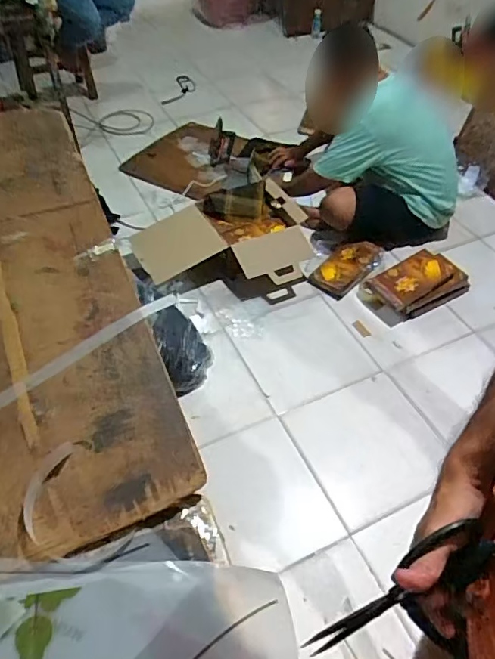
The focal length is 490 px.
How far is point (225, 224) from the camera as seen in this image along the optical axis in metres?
1.99

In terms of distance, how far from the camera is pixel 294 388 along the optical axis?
5.221 ft

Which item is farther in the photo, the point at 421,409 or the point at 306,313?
the point at 306,313

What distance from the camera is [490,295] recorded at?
182.9 cm

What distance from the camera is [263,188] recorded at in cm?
210.1

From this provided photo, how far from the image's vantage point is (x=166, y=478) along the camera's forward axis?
580 mm

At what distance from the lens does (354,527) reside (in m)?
1.30

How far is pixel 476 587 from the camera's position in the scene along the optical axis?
450mm

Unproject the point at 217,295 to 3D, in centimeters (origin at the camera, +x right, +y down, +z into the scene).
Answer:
(-11.3, -13.1, 187.4)

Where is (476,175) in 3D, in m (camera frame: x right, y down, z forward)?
(1.079, -0.726, 2.329)

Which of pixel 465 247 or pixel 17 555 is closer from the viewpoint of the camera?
pixel 17 555

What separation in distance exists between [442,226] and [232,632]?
1.93 meters

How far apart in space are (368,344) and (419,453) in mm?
423

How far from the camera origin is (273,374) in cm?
162.6

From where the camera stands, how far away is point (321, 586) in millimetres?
1196

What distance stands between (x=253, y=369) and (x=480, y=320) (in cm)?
84.7

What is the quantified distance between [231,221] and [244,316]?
1.463 ft

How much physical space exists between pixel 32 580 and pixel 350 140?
183.2 centimetres

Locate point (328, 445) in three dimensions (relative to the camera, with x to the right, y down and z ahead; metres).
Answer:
(0.243, 0.347, 1.477)

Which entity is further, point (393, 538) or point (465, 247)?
point (465, 247)

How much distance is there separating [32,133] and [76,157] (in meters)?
0.11

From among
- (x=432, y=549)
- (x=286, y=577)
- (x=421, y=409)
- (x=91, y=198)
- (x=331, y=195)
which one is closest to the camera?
(x=432, y=549)

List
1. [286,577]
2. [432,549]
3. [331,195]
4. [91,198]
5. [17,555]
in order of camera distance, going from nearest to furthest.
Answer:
[432,549] → [17,555] → [91,198] → [286,577] → [331,195]
